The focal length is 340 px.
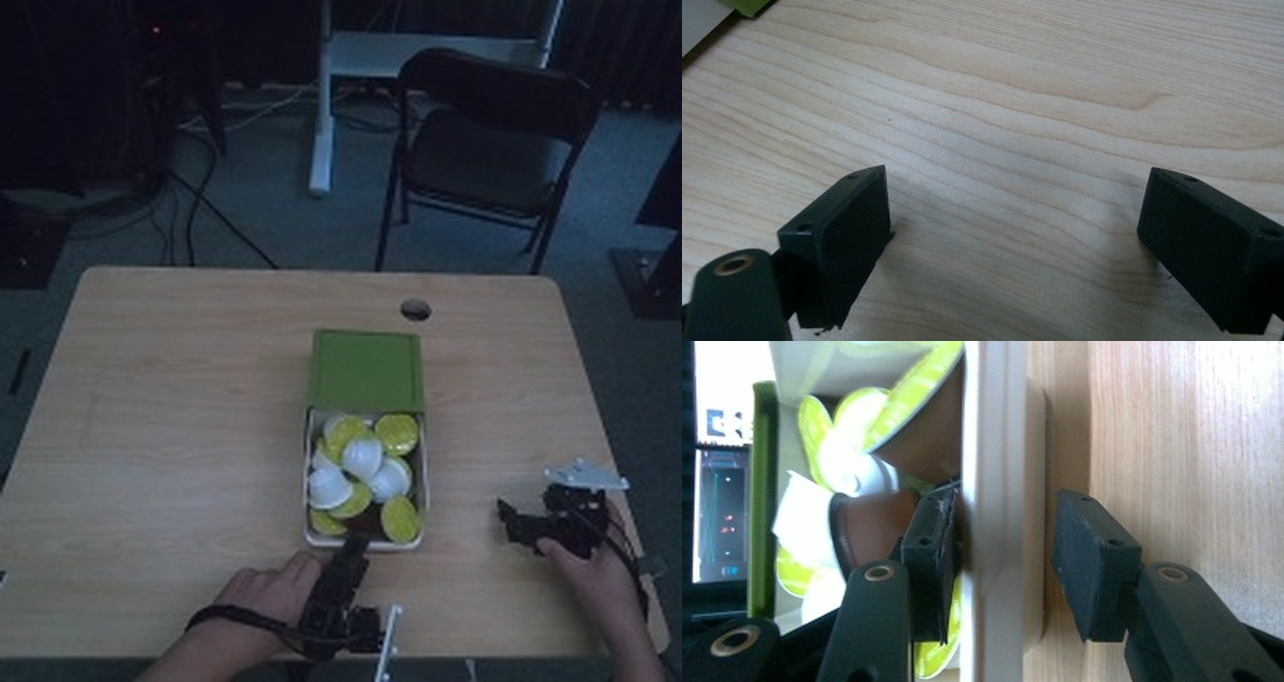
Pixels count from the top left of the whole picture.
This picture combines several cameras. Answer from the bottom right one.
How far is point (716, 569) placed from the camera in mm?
1428

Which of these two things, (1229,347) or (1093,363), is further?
(1093,363)

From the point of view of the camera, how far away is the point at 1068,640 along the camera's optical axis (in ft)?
0.478

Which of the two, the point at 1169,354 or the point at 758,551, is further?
the point at 758,551

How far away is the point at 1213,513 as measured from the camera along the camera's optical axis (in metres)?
0.094

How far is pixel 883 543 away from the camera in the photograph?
101 mm

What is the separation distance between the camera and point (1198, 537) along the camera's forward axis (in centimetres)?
9.8

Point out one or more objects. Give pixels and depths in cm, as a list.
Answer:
- brown capsule [868, 527]: 10.3 cm
- wall [995, 476]: 9.1 cm

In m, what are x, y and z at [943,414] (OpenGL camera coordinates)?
(-0.013, 0.032, -0.110)

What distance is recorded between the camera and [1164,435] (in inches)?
4.17

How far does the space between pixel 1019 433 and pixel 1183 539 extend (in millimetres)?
57

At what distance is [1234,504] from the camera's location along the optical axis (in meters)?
0.090

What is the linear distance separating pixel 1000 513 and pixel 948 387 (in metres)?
0.044

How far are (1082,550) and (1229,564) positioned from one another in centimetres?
4.2

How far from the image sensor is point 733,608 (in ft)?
4.932

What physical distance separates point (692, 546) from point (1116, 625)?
195.1 centimetres

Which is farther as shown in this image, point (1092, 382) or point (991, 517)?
point (1092, 382)

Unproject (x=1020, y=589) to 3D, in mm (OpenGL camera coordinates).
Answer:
(11, -22, -97)
